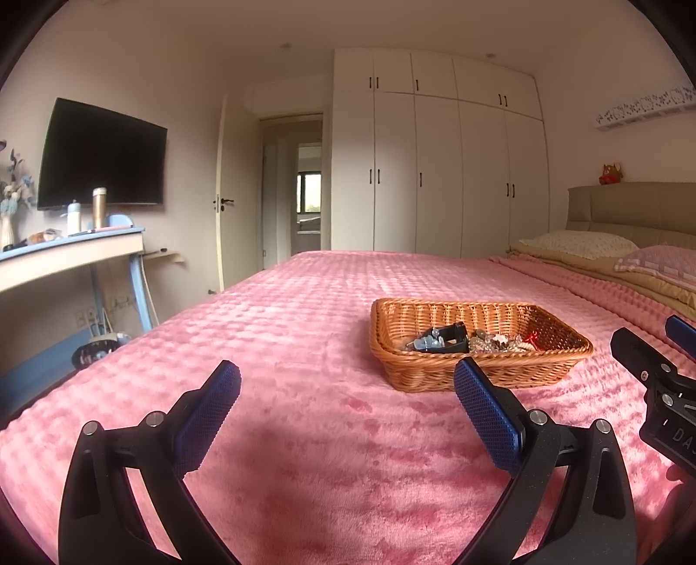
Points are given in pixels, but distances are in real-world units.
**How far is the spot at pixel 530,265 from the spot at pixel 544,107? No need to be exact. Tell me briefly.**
approx 2.0 m

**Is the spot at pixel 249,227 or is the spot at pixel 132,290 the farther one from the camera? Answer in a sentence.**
The spot at pixel 249,227 is farther.

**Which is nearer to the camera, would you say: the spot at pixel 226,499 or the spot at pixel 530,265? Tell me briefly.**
Going with the spot at pixel 226,499.

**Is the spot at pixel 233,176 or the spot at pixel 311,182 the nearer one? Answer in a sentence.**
That would be the spot at pixel 233,176.

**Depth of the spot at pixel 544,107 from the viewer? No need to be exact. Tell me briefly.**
1.6 m, roughly.

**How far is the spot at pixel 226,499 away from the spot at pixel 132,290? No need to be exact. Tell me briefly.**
About 1.7 m.

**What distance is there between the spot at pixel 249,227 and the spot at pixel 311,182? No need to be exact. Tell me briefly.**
2.0 m

